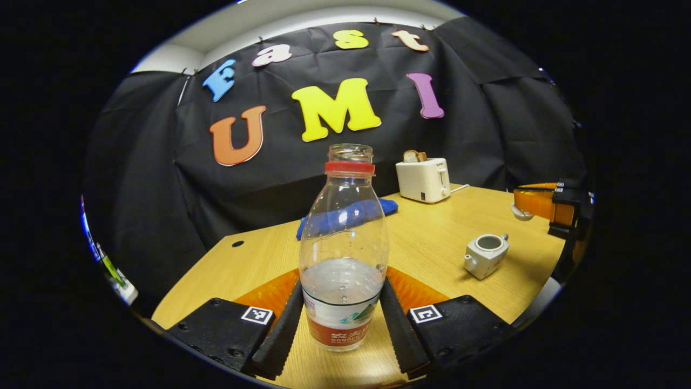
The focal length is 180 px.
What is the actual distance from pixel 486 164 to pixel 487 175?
6.4 centimetres

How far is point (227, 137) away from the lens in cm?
60.9

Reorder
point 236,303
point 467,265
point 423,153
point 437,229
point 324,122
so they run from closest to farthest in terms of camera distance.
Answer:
point 236,303 → point 467,265 → point 437,229 → point 423,153 → point 324,122

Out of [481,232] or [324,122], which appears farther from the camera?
[324,122]

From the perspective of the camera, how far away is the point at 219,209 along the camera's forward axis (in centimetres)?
66.0

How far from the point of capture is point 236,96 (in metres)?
0.592

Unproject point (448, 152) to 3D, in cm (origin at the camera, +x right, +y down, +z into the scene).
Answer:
(49.0, -23.5, 67.7)

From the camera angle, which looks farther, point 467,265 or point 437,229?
point 437,229

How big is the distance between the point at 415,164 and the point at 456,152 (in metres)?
0.320

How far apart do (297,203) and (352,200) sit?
629 millimetres

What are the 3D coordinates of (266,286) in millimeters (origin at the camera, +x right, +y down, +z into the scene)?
(-56, 74, 98)

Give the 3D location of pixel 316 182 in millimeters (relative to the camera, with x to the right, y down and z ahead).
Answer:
(-115, -62, 676)

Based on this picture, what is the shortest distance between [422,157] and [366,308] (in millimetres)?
612

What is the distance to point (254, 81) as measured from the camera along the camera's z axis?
58.5 centimetres

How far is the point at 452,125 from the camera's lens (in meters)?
0.618

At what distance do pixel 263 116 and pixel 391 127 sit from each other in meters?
0.571

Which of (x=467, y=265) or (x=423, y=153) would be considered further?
(x=423, y=153)

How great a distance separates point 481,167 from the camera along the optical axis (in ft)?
2.049

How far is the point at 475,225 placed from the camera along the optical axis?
33.1 cm

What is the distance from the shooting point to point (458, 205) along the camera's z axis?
0.481m

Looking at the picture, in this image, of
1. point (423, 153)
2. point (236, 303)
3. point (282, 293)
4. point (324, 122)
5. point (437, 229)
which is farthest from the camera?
point (324, 122)

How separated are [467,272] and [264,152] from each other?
77.9cm

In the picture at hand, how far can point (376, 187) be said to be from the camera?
2.387ft
